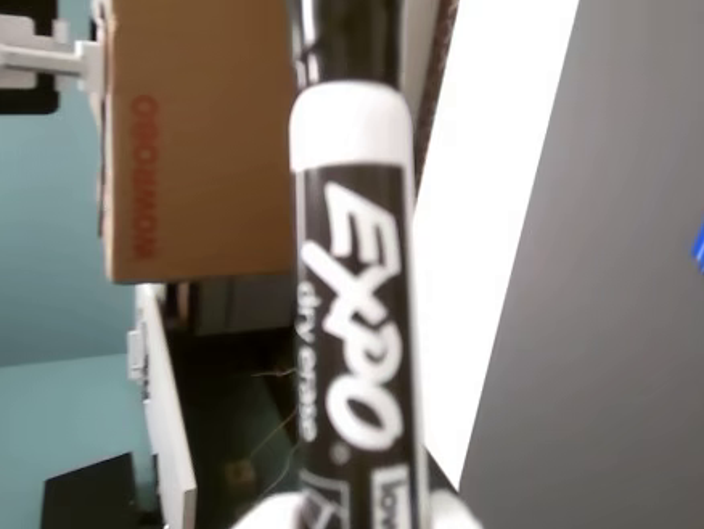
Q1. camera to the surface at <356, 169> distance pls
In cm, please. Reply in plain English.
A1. Along the camera's viewing axis, the surface at <356, 169> is 7.5 centimetres out.

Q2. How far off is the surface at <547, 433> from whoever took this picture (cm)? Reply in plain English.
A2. The surface at <547, 433> appears at a camera distance of 31.2 centimetres.

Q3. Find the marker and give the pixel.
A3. <356, 304>

